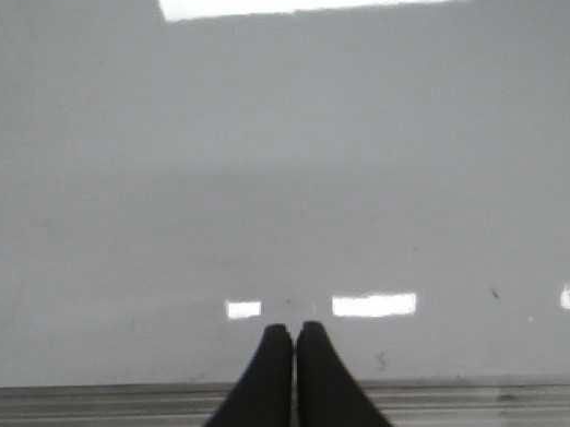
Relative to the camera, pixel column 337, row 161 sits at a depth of 174 mm.
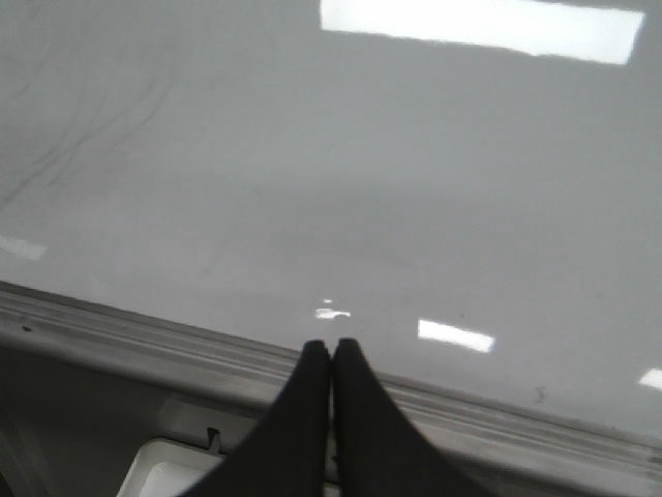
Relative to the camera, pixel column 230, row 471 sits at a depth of 68 mm.
